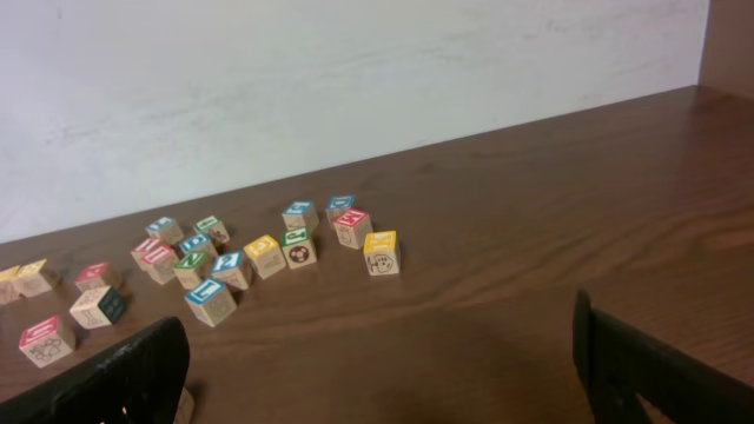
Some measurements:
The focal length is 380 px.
[request] The cube @ <263, 251>: nearer than 15 centimeters to the end effector's fingertips?
[reply] no
[request] Relative to my fingertips, how far to the side is the yellow block @ <381, 242>? Give it in centimetres. Use a full sentence.
[reply] The lateral offset of the yellow block @ <381, 242> from the gripper fingertips is 0.6 centimeters to the right.
[request] Ignoring left-right and up-down, how far ahead of the fingers along the gripper's axis is the yellow block @ <381, 242>? Give it in centimetres. Use a full sentence.
[reply] To be level with the yellow block @ <381, 242>, the gripper must still advance 25.0 centimeters.
